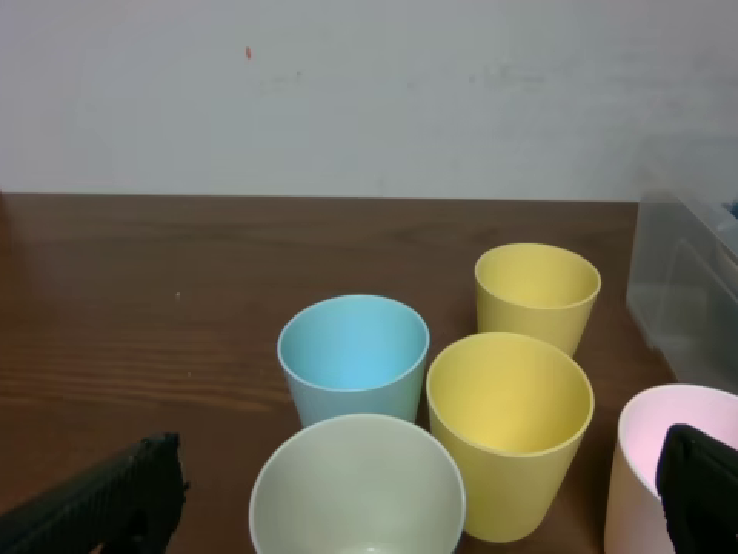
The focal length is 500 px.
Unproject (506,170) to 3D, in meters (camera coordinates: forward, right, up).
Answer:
(0.572, 0.161, 0.125)

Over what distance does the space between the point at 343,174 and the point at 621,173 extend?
0.33 m

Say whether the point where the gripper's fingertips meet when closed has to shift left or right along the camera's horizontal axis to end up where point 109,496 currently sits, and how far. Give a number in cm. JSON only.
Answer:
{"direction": "left", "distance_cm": 4.5}

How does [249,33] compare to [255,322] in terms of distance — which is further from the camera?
[249,33]

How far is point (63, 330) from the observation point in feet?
1.36

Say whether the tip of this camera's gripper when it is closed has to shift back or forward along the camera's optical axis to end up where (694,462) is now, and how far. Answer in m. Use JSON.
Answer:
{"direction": "back", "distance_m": 0.027}

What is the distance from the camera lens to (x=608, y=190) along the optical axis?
1.871 ft

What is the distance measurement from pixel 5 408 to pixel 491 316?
322 mm

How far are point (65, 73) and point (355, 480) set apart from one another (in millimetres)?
577

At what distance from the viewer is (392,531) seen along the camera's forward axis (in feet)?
0.75

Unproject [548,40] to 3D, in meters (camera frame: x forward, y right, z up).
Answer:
(0.495, 0.183, 0.241)

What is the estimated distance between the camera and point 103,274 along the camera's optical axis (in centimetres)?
48.6

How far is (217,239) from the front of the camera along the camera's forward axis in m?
0.54

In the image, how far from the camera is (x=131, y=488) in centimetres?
8.2

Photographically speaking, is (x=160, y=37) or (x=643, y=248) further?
(x=160, y=37)

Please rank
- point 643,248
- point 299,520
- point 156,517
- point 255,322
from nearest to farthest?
point 156,517
point 299,520
point 643,248
point 255,322

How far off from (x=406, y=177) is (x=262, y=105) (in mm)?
181

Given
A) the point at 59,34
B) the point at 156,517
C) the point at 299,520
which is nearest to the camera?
the point at 156,517

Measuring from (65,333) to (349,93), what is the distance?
13.97 inches

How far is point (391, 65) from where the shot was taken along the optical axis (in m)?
0.53

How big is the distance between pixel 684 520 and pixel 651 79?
0.56 m

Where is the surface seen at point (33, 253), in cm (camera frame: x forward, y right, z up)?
(52.7, -33.6, 2.4)

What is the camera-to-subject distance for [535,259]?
0.33 metres

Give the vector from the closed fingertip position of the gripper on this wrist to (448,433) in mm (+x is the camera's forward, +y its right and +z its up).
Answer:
(111, 26, -31)

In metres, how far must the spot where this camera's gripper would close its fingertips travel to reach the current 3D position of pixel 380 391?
0.13

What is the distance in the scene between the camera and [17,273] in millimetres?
493

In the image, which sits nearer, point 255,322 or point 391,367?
point 391,367
